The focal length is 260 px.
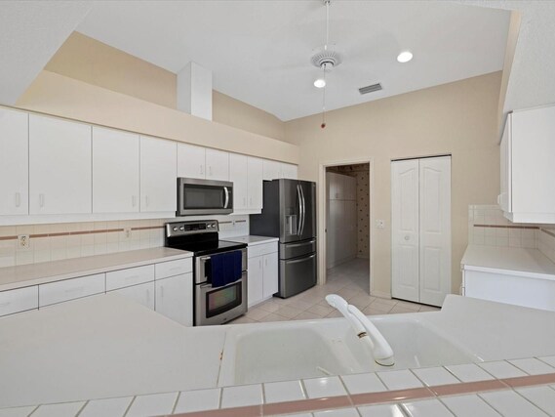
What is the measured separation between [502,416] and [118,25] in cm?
337

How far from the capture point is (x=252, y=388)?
0.48 meters

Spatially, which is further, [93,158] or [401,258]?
[401,258]

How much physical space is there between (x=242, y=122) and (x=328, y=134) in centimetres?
145

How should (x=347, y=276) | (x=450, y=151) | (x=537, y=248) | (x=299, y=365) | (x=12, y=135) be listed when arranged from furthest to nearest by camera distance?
(x=347, y=276), (x=450, y=151), (x=537, y=248), (x=12, y=135), (x=299, y=365)

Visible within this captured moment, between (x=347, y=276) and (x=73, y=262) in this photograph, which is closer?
(x=73, y=262)

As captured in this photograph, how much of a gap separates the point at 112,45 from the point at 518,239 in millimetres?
4941

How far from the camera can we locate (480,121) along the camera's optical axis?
3096 mm

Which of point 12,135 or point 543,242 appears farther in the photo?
point 543,242

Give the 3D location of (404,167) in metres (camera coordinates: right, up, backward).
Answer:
(1.82, 0.59, -3.64)

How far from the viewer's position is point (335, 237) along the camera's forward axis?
19.4 feet

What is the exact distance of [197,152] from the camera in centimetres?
316

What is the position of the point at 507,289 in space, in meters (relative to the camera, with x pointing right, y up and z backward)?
(1.81, -0.64, -1.99)

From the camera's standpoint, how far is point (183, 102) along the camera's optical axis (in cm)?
319

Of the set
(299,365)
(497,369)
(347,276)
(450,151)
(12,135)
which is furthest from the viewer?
(347,276)

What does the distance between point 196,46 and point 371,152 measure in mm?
2718

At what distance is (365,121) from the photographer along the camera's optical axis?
13.0 ft

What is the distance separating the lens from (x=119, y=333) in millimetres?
932

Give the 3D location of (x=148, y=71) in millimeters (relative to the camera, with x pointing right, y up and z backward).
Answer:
(-1517, 1613, -3047)

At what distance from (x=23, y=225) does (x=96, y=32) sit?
190cm

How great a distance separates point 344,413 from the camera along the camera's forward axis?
42 cm

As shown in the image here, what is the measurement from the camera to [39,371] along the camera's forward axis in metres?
0.73

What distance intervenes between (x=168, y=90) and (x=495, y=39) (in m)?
3.57
